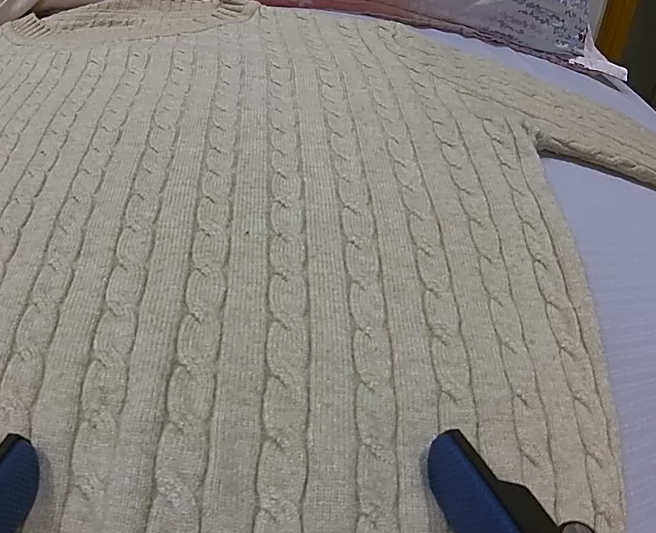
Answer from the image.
From the camera's viewpoint, the farther of point (412, 137) and point (395, 510) is point (412, 137).
Of point (243, 523) and point (250, 239), the one in front from the camera's view is point (243, 523).
Seen from the camera, point (259, 74) lies at a depth of 10 in.
In this image, the depth of point (469, 50) is roughly 16 in.
Measured from the camera, point (94, 398) is 5 in away.
